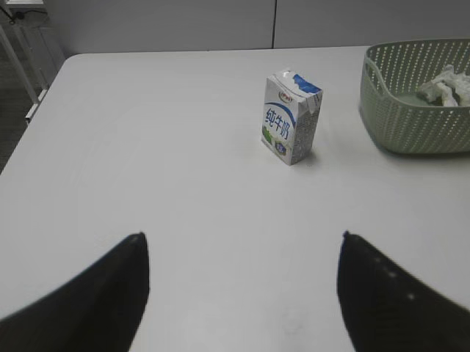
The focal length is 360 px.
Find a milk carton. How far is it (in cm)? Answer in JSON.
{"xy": [292, 99], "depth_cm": 42.7}
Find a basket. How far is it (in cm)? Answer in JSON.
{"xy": [410, 126], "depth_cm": 44.4}
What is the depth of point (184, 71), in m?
0.67
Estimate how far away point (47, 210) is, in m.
0.44
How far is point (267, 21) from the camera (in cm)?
69.7
